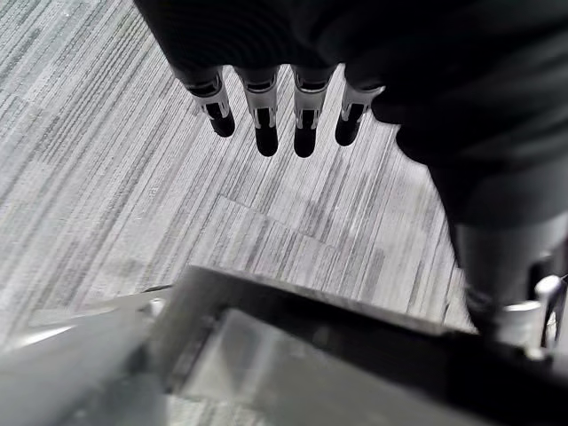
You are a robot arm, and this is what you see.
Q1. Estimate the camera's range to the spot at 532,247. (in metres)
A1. 0.062

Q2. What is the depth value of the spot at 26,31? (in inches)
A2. 19.1

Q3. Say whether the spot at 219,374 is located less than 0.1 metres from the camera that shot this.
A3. No

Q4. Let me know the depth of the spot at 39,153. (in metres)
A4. 0.452

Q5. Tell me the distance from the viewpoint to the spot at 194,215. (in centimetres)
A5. 49.8

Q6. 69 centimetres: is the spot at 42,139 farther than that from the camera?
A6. No

